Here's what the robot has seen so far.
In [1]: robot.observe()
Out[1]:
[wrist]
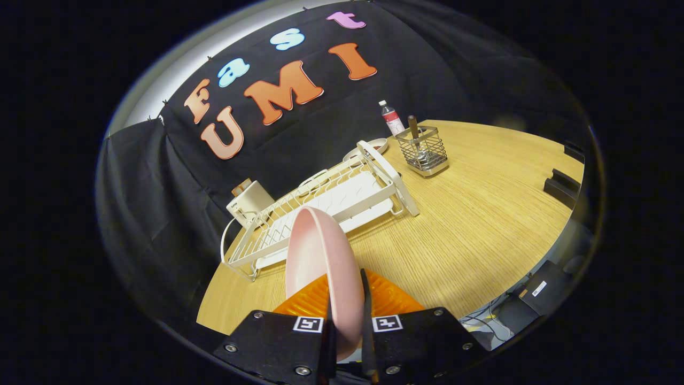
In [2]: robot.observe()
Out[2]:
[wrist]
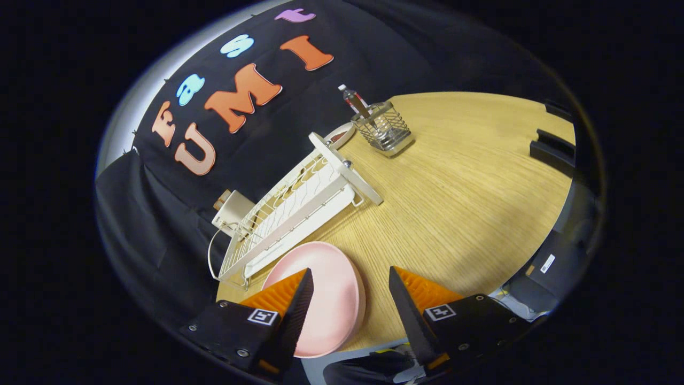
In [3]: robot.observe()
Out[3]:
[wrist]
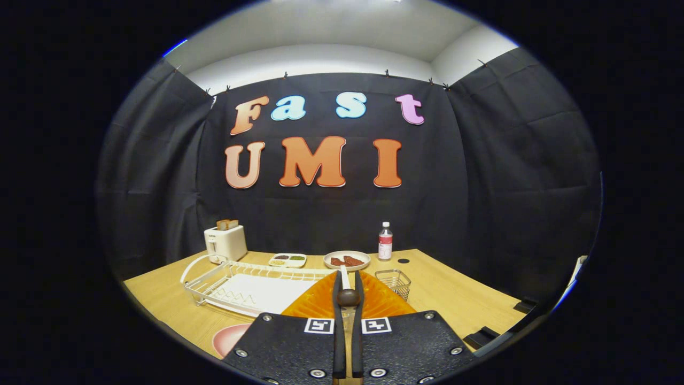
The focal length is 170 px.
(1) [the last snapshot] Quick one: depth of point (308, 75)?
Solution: Its depth is about 91.8 cm.
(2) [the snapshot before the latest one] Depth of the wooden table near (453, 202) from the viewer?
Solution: Estimated at 17.7 cm.
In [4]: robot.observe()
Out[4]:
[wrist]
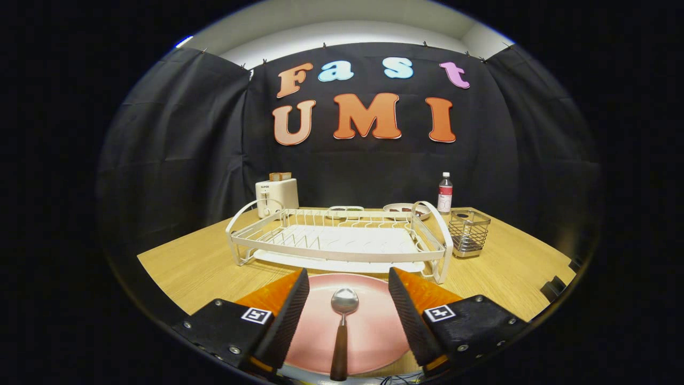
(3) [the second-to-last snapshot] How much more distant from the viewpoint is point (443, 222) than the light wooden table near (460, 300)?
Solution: About 58.0 cm.
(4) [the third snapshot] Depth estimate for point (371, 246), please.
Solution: About 87.5 cm.
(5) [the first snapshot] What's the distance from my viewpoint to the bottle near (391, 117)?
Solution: That's 59.6 cm.
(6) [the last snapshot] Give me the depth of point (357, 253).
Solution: Roughly 25.3 cm.
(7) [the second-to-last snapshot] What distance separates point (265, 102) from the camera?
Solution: It's about 89.4 cm away.
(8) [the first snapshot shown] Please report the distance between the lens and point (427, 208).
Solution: Around 27.8 cm.
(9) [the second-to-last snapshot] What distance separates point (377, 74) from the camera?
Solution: Around 92.9 cm.
